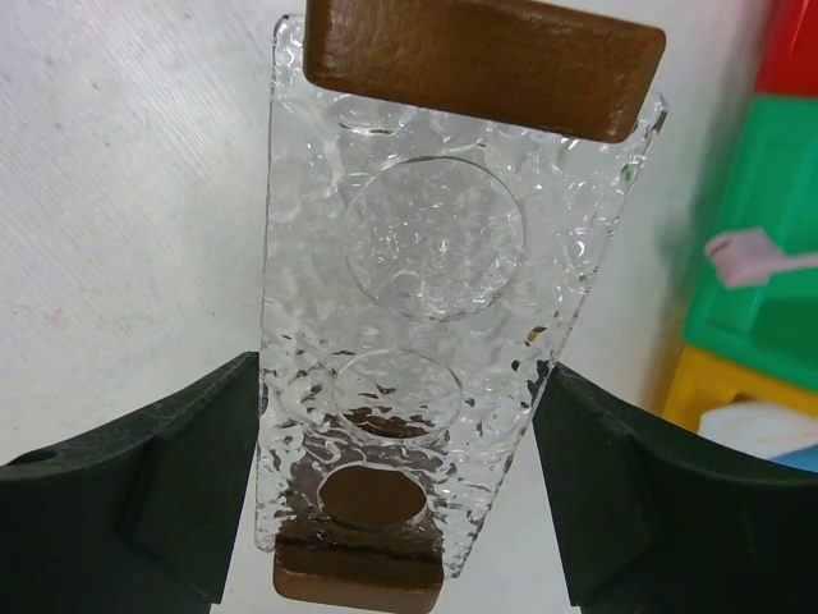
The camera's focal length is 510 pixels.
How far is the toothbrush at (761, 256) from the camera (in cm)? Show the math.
Real span ≈ 2.5 cm
Edges: (757, 228), (766, 283)
Apparent span = √((766 − 757)² + (283 − 228)²) = 56 px
Depth = focal length × real span ÷ apparent span = 510 × 2.5 ÷ 56 = 22.8 cm
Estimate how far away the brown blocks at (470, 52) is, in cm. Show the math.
Real span ≈ 6.3 cm
Edges: (306, 21), (648, 87)
Apparent span = √((648 − 306)² + (87 − 21)²) = 348 px
Depth = focal length × real span ÷ apparent span = 510 × 6.3 ÷ 348 = 9.2 cm
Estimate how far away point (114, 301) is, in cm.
25.3
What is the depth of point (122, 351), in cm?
26.6
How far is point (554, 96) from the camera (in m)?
0.092
